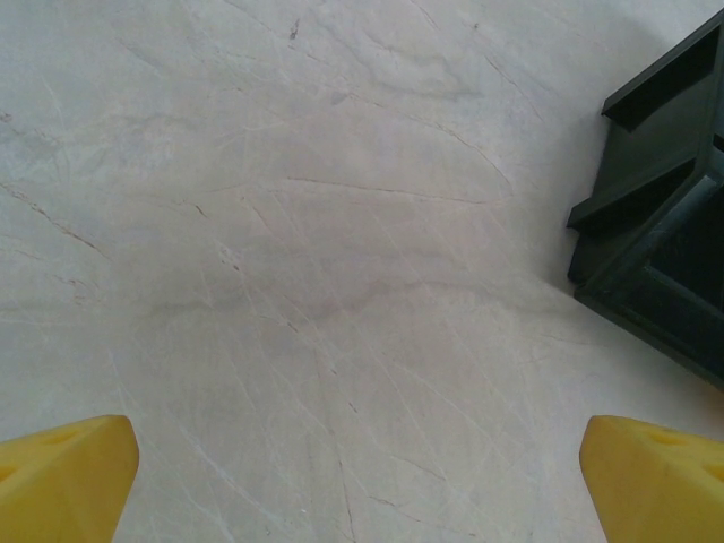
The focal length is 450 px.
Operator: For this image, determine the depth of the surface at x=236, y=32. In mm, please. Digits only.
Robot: 208
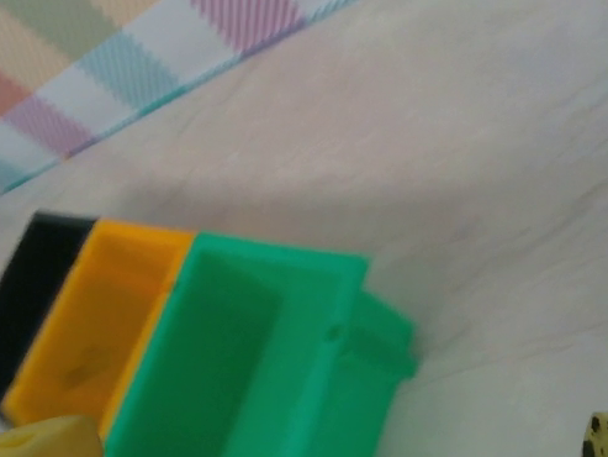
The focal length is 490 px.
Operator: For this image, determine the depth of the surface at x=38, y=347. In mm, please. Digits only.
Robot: 337
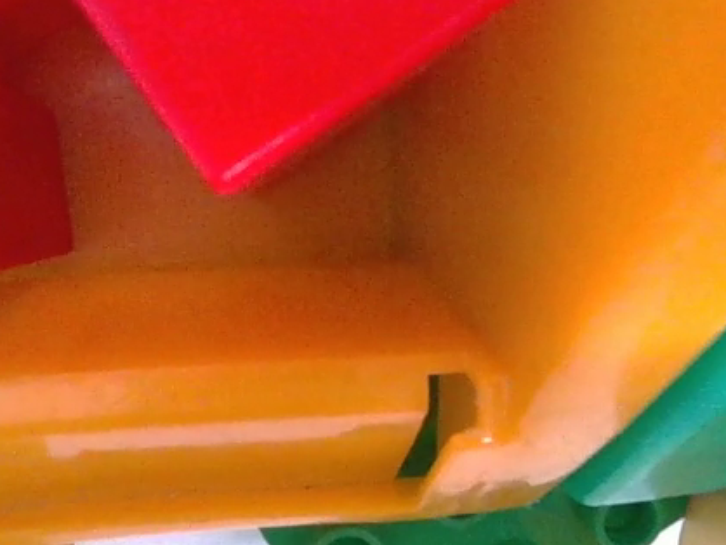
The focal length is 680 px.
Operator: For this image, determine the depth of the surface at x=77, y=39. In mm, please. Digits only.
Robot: 82
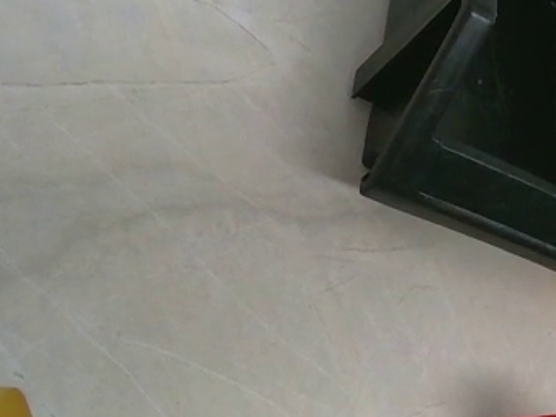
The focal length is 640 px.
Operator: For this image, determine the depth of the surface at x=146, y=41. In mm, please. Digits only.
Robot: 220
